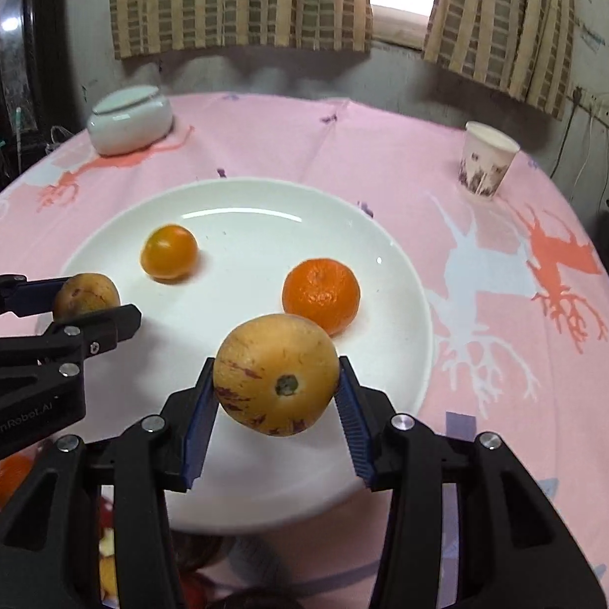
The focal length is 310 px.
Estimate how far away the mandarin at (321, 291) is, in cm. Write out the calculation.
Real size: about 4.6 cm
Edge pixels: (288, 273), (357, 311)
Size in the image = sqrt((357 - 288)^2 + (311 - 273)^2) = 79 px
Distance = focal length * real size / size in the image = 310 * 4.6 / 79 = 18.1 cm
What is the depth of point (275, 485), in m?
0.128
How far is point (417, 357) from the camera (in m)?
0.154
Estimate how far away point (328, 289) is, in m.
0.167
